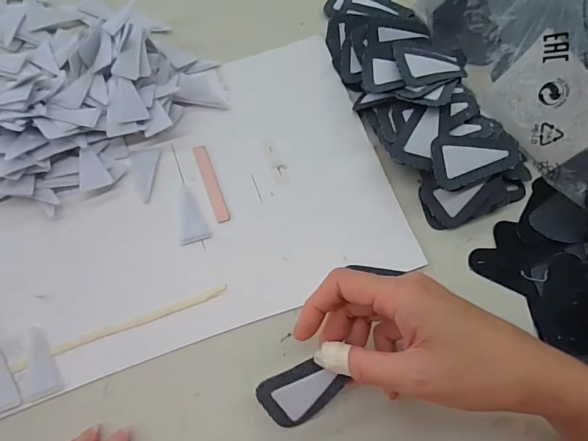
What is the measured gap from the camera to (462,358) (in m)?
0.213

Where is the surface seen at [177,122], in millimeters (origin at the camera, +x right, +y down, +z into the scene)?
(-102, -87, 361)

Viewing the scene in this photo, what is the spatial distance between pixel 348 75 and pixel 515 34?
5.56 inches

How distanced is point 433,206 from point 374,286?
126 mm

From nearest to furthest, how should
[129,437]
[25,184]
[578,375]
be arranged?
[578,375] → [129,437] → [25,184]

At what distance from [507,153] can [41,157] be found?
368 millimetres

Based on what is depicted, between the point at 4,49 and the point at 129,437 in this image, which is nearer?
the point at 129,437

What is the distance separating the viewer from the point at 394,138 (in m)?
0.328

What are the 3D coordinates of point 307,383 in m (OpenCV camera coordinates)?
(0.010, 0.105, 0.264)

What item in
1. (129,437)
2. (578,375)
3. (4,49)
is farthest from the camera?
(4,49)

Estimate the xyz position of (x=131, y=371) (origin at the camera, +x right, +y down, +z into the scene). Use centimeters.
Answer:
(-11.6, 10.8, 30.0)

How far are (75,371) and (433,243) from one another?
0.934 ft

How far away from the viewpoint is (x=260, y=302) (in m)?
0.314

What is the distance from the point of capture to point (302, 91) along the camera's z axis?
1.238 feet

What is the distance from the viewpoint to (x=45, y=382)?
295mm

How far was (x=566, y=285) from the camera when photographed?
0.305 metres

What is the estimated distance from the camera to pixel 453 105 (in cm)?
32.0

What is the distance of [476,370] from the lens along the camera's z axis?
0.210 meters

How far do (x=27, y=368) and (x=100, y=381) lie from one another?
51 millimetres

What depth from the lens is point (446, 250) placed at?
0.326 meters

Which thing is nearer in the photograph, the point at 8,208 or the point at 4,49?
the point at 8,208

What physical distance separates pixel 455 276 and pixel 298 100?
8.17 inches

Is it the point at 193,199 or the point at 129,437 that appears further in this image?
the point at 193,199
